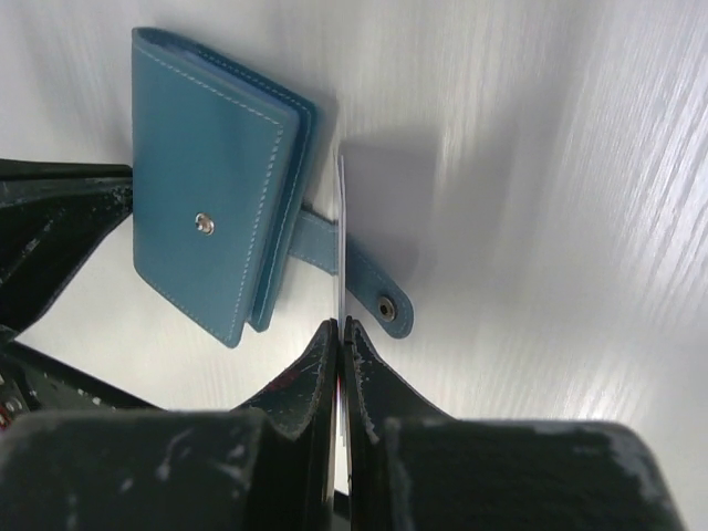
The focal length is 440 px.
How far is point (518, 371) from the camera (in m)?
0.158
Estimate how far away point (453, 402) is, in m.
0.179
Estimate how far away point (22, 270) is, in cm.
16.9
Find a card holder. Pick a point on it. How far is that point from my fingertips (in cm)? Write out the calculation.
Where the fingertips would meet: at (343, 328), depth: about 14.9 cm
Card holder: at (225, 138), depth: about 14.3 cm
Ahead = object depth - fingertip depth = 14.3 - 14.9 = -0.6 cm
Right of the fingertips: about -3.9 cm
Down from the fingertips: about -6.3 cm
Distance = sqrt(ahead^2 + right^2 + down^2) = sqrt((-0.6)^2 + (-3.9)^2 + (-6.3)^2) = 7.4 cm
